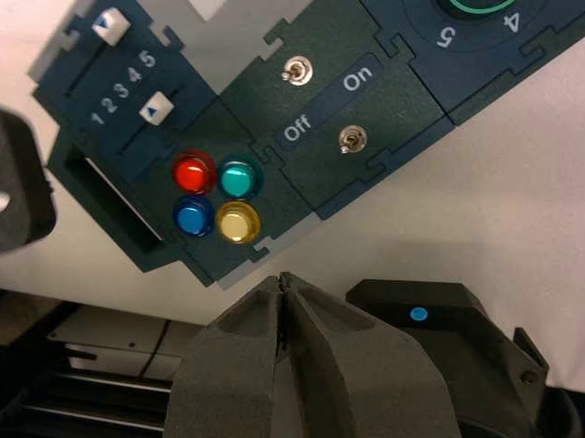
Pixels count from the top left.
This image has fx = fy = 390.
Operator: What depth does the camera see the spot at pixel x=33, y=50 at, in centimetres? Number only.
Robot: 35
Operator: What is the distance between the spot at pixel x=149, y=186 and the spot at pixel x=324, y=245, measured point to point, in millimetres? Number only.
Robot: 172
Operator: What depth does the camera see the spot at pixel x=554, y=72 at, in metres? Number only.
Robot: 0.29
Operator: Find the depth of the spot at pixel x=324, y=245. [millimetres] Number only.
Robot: 374
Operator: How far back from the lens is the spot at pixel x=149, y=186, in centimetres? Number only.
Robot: 28
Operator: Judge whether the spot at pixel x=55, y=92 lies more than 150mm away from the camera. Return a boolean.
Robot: true
